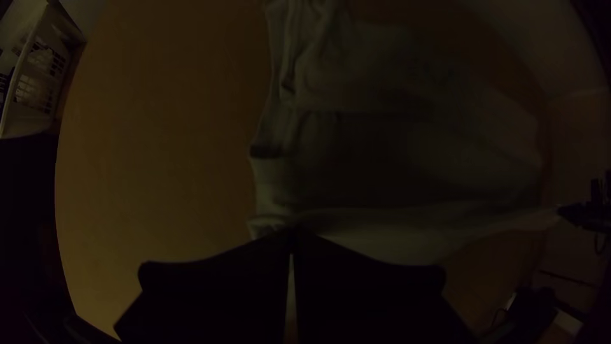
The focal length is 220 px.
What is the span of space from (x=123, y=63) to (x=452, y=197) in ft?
1.353

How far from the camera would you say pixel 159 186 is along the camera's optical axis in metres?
0.187

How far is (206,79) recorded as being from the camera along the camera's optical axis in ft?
0.663

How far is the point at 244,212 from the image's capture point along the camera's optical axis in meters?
0.197

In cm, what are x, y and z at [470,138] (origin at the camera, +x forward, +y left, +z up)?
(21.3, -23.3, 4.7)

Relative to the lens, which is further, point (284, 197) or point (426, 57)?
point (426, 57)

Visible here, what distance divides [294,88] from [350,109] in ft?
0.175

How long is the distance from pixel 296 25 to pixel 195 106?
13.3cm

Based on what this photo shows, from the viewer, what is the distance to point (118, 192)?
0.589 ft

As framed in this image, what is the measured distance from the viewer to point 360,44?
0.199 metres

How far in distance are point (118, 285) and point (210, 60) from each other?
282 millimetres

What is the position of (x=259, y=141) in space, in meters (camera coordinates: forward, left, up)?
(0.192, 0.029, 0.029)

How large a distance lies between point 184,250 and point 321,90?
0.649ft

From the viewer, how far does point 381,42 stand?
203 millimetres

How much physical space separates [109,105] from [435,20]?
1.604 feet

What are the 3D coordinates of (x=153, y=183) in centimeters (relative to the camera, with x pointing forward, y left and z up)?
(18.6, 13.6, -0.8)

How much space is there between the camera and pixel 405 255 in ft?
0.618

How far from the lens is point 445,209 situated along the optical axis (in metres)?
0.190

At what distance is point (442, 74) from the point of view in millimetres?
217

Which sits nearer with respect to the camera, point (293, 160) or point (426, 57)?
point (293, 160)
